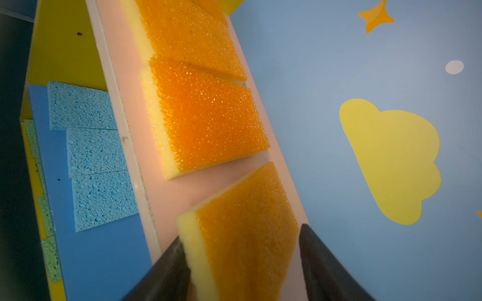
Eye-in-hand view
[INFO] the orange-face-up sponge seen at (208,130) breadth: 2.8in
